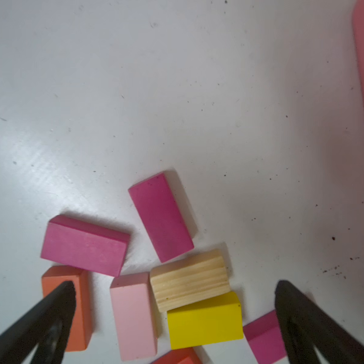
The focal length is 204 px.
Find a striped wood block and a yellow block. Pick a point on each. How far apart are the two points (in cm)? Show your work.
Striped wood block: at (189, 280), depth ≈ 16.3 cm
Yellow block: at (204, 320), depth ≈ 16.8 cm
Difference across the image ≈ 3.5 cm
Depth difference = 16.8 - 16.3 = 0.5 cm
Distance = √(difference across the image² + depth difference²) = √(3.5² + 0.5²) = 3.5 cm
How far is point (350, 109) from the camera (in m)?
0.172
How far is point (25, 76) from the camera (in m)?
0.151
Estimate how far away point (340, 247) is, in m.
0.184
